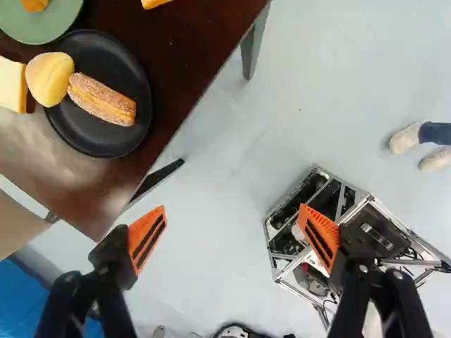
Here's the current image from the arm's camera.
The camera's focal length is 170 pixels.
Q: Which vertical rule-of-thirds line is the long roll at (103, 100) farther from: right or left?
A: Right.
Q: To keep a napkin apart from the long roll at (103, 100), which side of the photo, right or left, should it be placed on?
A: Right.
